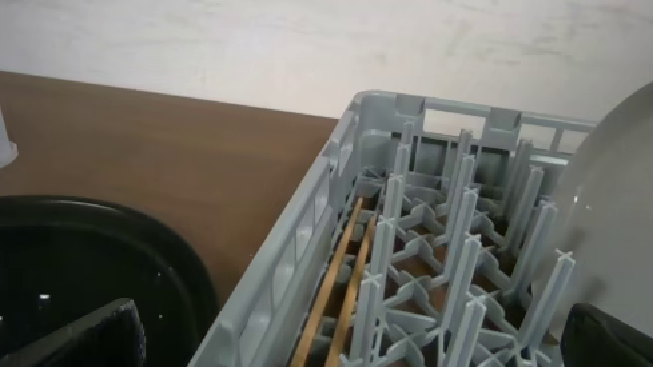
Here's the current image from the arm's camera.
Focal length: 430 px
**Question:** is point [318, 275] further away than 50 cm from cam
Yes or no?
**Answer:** no

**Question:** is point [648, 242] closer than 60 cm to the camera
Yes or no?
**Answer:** yes

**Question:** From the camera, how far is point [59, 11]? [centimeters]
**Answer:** It's roughly 66.2 cm from the lens.

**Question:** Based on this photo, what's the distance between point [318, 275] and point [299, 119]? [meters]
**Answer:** 0.344 m

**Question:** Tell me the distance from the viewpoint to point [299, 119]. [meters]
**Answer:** Looks like 0.631 m.

